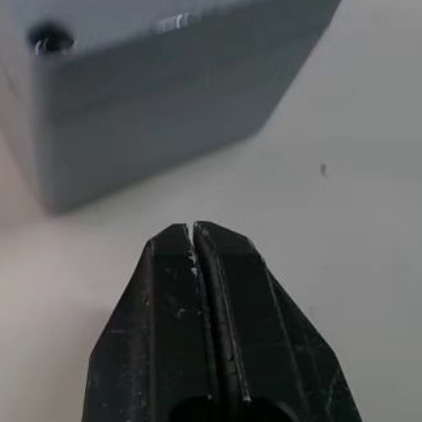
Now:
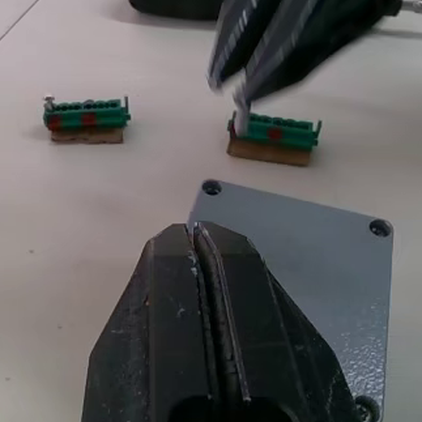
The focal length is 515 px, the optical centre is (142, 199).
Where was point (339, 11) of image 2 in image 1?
moved
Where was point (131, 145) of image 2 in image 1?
out of view
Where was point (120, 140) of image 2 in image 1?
out of view
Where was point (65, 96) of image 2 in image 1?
out of view
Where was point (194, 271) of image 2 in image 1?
on the gripper
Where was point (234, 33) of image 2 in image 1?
moved
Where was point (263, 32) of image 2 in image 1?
moved
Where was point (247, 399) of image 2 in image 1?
on the gripper
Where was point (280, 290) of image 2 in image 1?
on the gripper
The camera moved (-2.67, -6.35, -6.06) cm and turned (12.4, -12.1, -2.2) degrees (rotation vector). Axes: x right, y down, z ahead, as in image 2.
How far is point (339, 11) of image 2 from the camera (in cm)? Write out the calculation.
Match in image 1: it moved, so can't triangulate
Depth: about 11.7 cm
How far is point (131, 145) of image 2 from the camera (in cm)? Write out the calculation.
Match in image 1: out of view, so can't triangulate
Depth: about 29.1 cm
